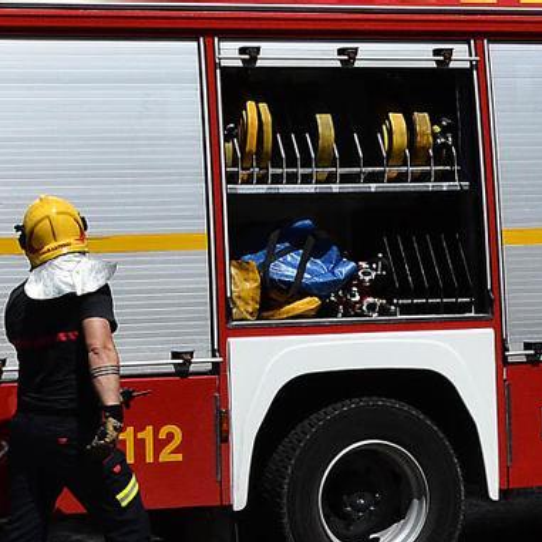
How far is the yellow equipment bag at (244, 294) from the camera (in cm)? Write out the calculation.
Opposite edges: (243, 259), (245, 320)
Actual size: about 25.8 cm
Size in pixels = sqrt((245 - 243)^2 + (320 - 259)^2) = 61 px
Focal length: about 1790 px
Distance = focal length * actual size / size in pixels = 1790 * 25.8 / 61 = 757.1 cm
